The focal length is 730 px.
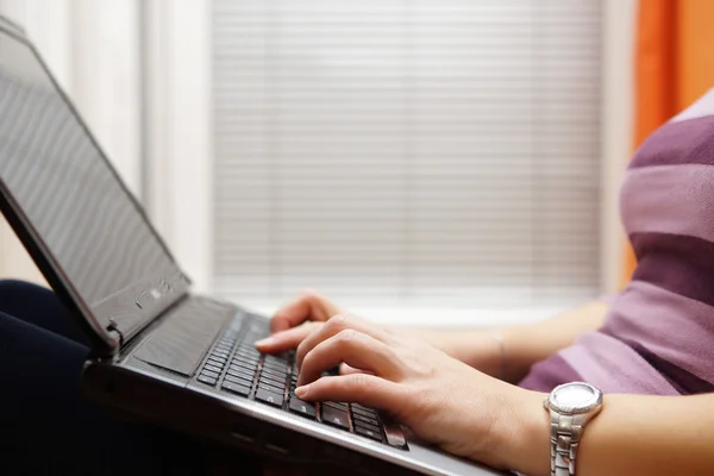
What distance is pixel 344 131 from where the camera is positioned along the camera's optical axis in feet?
5.93

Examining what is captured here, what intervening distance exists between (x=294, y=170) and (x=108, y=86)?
487 millimetres

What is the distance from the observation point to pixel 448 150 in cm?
181

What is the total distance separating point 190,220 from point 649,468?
137 centimetres

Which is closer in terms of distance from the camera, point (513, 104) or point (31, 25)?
point (31, 25)

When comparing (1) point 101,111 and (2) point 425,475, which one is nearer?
(2) point 425,475

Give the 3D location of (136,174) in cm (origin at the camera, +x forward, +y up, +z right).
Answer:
(165, 14, -50)

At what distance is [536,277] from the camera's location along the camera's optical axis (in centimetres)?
184

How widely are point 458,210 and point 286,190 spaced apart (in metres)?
0.43

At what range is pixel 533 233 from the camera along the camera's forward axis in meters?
1.83

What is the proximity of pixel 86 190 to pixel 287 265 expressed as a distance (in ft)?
3.56

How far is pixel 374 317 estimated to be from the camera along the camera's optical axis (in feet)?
5.84

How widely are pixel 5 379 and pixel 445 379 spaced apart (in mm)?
334

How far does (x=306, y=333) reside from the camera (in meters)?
0.77

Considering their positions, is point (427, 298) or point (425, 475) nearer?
point (425, 475)

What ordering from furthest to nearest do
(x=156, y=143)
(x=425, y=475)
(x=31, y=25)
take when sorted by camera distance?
1. (x=156, y=143)
2. (x=31, y=25)
3. (x=425, y=475)

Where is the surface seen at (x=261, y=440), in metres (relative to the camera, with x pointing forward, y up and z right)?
(0.47, -0.13, -0.06)

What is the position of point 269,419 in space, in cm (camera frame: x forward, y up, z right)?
(47, -12, -6)

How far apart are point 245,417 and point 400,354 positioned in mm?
164

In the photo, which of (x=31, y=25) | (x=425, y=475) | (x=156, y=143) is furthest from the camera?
(x=156, y=143)

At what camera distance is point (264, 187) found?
182cm

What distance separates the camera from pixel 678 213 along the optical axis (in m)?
0.70

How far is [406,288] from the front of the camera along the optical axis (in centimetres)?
183
